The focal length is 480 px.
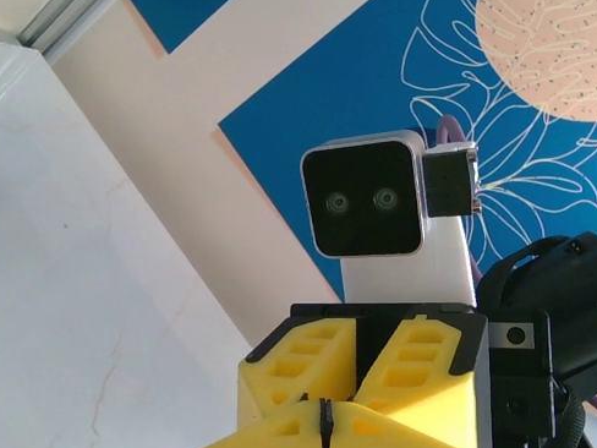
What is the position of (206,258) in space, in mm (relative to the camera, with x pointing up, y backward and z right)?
(-51, -698, -132)

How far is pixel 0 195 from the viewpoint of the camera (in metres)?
0.453

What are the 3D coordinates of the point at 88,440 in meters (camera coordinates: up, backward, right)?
(-0.170, -0.376, -0.166)

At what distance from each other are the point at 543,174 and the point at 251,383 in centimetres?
54.9

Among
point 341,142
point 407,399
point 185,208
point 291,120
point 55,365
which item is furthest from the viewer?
point 185,208

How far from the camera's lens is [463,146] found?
17.2 cm

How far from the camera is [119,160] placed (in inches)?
27.71

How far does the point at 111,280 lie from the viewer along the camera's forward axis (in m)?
0.506

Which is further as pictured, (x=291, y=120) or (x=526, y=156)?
(x=291, y=120)

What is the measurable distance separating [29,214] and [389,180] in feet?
1.367

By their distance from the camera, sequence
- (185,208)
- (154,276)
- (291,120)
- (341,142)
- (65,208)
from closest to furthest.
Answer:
1. (341,142)
2. (65,208)
3. (154,276)
4. (291,120)
5. (185,208)

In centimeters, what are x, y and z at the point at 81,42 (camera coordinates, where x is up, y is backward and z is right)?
(25.1, -68.9, -30.0)

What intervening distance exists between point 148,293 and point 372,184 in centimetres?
42.9

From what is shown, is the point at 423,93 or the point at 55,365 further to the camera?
the point at 423,93

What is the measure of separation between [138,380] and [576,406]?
1.227 feet

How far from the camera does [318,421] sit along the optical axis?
8.0 centimetres

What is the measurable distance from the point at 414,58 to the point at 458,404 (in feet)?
1.788

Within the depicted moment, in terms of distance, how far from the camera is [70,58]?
69.6 centimetres

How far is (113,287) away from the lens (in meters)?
0.502

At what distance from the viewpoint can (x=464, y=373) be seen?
0.113 meters

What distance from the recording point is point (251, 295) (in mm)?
691
